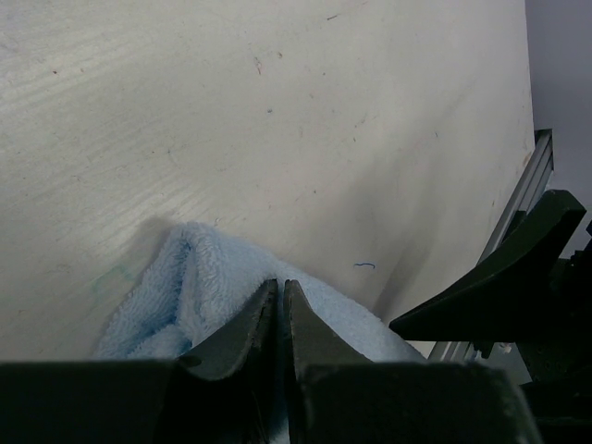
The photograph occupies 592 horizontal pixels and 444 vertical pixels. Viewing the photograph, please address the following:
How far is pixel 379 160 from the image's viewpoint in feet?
0.766

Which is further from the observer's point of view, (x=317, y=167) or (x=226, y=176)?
(x=317, y=167)

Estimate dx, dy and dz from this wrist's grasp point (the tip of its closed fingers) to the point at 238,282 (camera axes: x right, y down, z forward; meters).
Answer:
(-0.016, -0.003, -0.011)

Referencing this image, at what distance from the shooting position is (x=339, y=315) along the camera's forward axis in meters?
0.166

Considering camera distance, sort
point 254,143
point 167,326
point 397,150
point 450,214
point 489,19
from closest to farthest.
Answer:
1. point 167,326
2. point 254,143
3. point 397,150
4. point 450,214
5. point 489,19

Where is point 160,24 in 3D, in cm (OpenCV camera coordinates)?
(-5.0, -7.1, 12.7)

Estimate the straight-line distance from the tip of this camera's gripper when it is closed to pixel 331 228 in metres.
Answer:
0.064

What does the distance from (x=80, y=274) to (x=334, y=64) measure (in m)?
0.158

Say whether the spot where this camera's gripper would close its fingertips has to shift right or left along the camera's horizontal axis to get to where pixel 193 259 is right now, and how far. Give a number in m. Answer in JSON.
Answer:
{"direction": "left", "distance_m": 0.032}

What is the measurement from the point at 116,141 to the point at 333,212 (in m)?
0.118

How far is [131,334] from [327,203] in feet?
0.381

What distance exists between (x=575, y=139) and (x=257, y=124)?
2.017 feet

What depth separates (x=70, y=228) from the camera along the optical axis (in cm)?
11.2

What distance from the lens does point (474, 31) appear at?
0.334m

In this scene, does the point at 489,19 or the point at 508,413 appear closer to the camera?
the point at 508,413

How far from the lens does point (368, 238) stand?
230 mm

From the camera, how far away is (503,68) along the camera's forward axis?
0.403m

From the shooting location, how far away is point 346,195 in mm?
211

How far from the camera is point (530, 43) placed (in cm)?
52.2

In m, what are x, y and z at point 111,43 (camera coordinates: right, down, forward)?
(-0.062, -0.059, 0.116)

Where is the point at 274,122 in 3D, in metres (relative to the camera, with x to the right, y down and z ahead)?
(-0.013, -0.048, 0.168)

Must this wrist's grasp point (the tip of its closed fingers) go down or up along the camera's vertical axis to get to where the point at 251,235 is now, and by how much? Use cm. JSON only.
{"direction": "up", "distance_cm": 2.0}

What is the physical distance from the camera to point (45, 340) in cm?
10.9

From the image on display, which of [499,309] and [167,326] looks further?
[499,309]

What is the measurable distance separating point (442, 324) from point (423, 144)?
0.135 metres

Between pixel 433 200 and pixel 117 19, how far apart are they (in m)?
0.249

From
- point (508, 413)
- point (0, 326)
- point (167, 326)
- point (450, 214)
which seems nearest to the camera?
point (508, 413)
